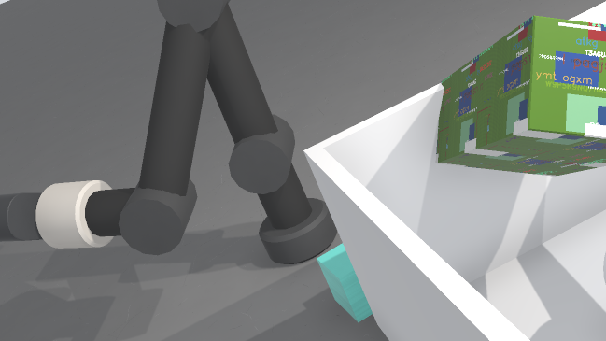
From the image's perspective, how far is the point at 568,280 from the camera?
1.923 feet

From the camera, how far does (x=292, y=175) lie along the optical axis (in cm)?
75.0

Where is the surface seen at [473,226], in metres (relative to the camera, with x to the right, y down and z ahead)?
(0.138, 0.045, 0.614)

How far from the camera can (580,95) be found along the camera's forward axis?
40.7 centimetres

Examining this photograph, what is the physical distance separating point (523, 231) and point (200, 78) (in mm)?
310

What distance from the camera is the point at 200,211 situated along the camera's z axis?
96.9cm

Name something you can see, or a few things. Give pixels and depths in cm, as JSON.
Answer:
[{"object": "box", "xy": [569, 99], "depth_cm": 40.6}]

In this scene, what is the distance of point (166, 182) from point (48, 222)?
134mm

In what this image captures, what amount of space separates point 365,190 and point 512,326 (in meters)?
0.17

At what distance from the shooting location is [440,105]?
57.1 centimetres

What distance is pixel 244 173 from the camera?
727 millimetres

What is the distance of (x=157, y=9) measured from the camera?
2.60 metres

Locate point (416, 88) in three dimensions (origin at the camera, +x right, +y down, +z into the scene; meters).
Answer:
(0.160, -0.116, 1.058)

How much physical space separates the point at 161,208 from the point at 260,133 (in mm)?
122

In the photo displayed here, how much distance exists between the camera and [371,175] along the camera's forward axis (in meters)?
0.57
